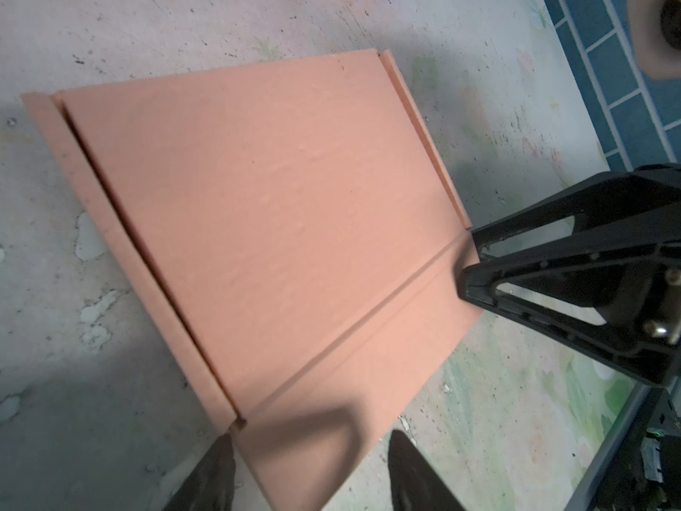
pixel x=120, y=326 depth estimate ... 9.9 centimeters
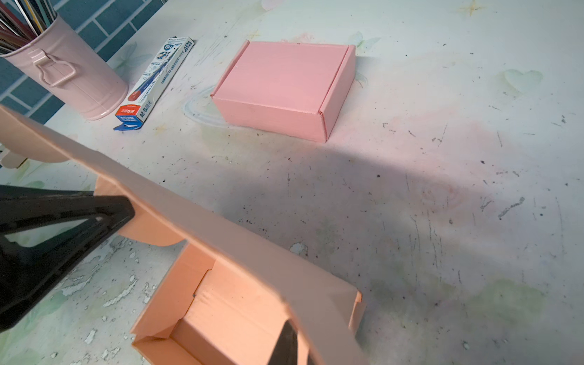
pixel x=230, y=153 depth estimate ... 31.4 centimeters
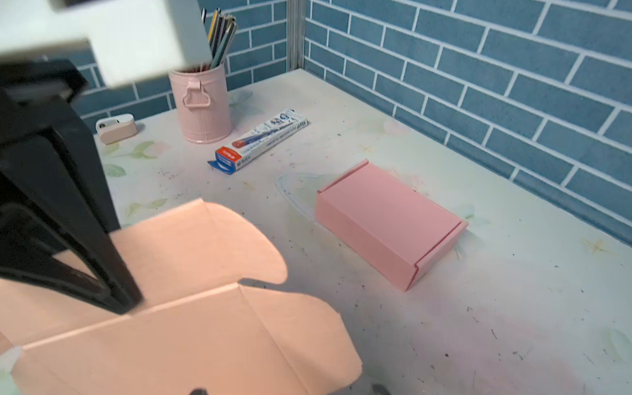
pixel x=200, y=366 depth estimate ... 16.1 centimeters
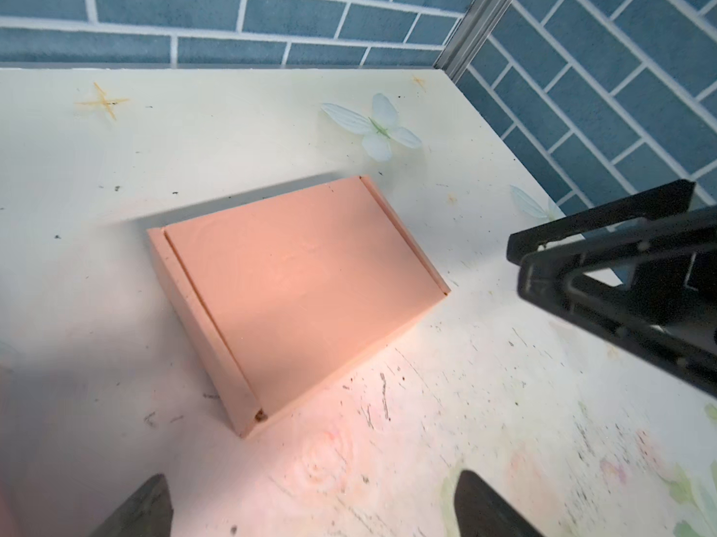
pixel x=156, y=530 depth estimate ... 7.1 centimeters
